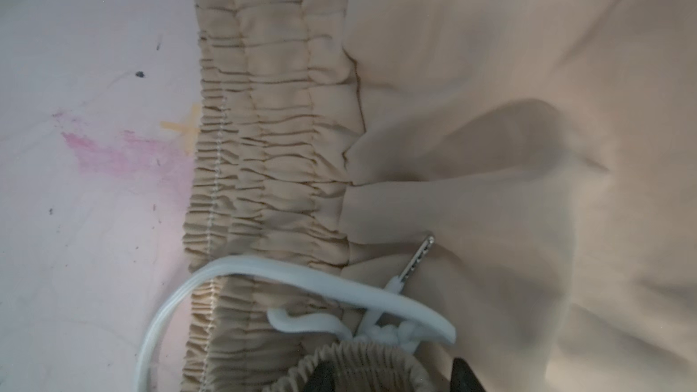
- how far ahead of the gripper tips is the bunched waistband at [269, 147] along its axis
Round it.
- The approach-axis offset between the TCP and the bunched waistband at [269, 147] is 4 centimeters.
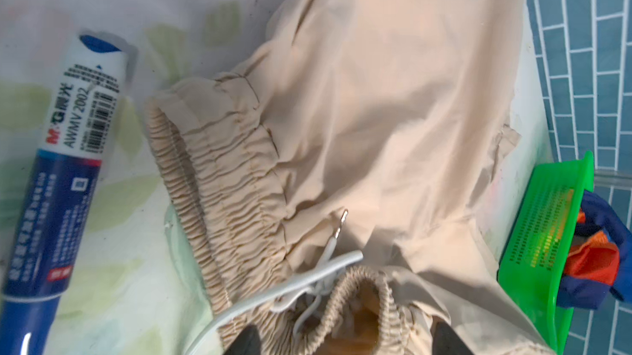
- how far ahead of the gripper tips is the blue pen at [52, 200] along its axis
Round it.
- The approach-axis offset between the TCP and the blue pen at [52, 200] is 3 centimeters.
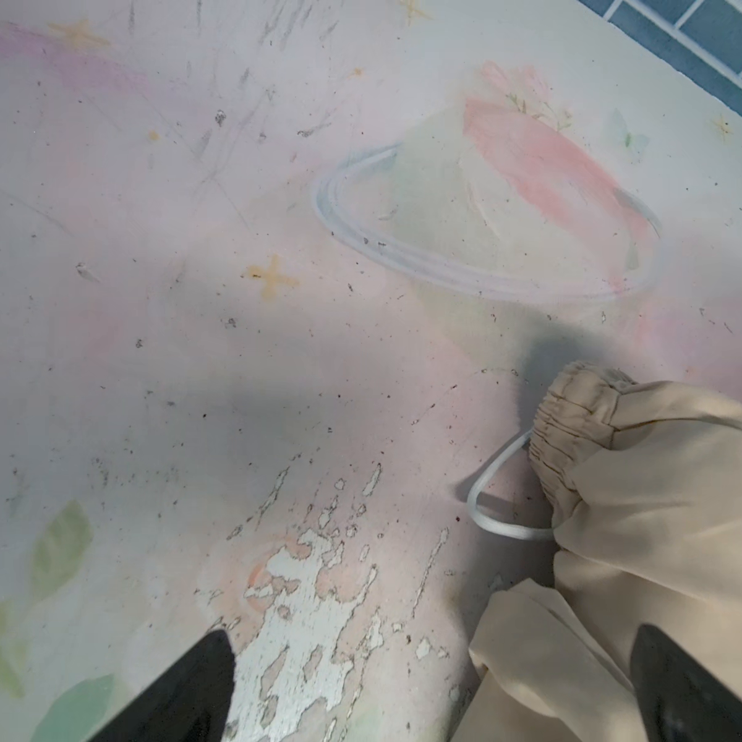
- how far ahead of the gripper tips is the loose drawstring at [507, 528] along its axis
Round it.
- The approach-axis offset between the TCP and the loose drawstring at [507, 528] is 11 centimeters.
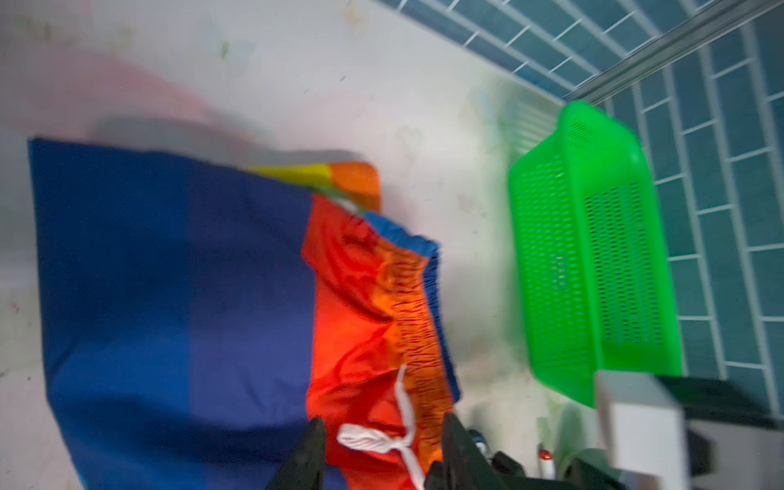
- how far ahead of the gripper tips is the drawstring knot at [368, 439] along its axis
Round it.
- The approach-axis offset between the TCP and the drawstring knot at [368, 439] is 6 centimeters.
